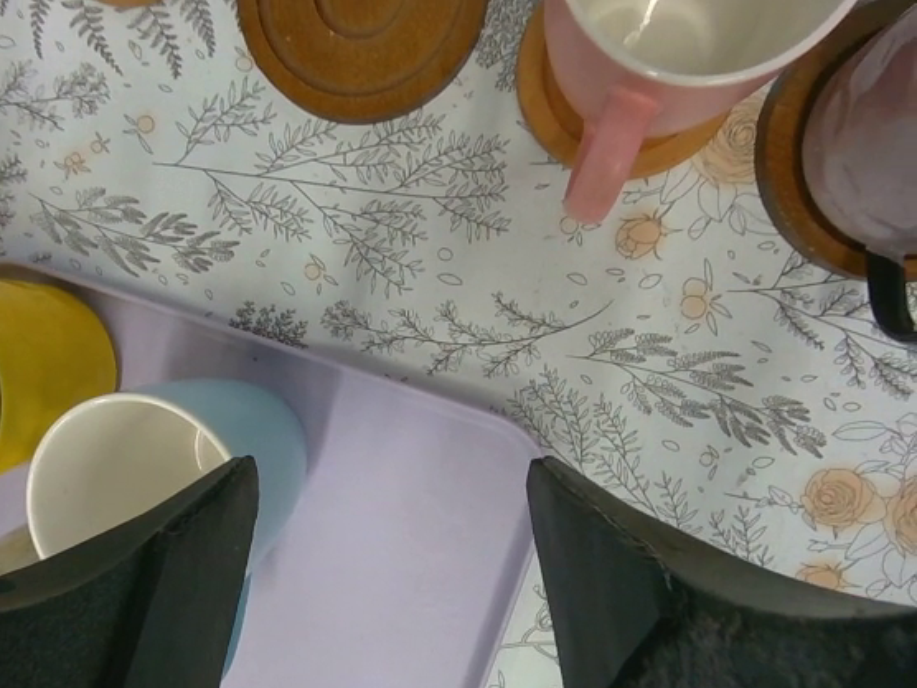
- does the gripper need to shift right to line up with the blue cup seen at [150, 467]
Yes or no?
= No
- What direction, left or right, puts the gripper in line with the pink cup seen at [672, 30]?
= right
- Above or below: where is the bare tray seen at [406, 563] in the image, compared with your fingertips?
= Below
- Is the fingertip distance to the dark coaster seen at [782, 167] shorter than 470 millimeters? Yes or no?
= Yes
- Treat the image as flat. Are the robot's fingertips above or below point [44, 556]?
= Above
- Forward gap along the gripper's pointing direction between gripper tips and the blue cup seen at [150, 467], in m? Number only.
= 0.068
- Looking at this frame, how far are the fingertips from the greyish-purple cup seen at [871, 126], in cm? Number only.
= 18.6
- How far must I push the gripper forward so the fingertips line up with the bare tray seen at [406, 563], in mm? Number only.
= 54
